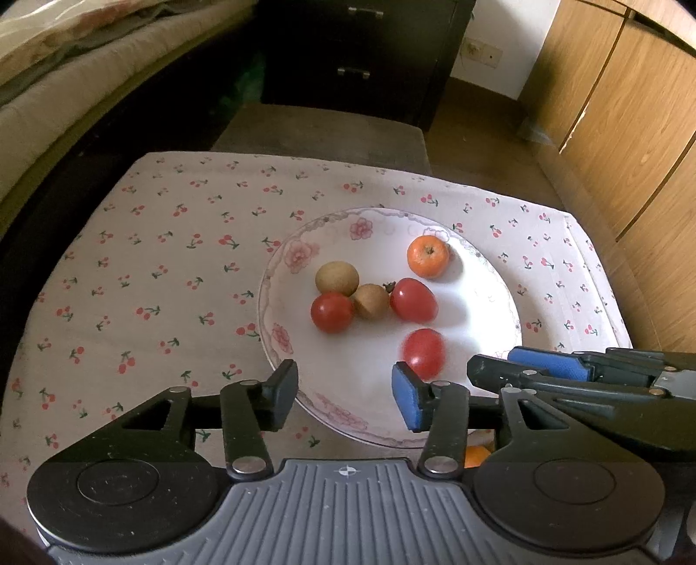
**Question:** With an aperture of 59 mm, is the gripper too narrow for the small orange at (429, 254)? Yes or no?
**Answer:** no

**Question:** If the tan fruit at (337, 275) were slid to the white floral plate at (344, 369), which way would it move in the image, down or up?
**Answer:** down

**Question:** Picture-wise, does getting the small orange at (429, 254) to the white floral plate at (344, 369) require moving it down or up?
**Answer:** down

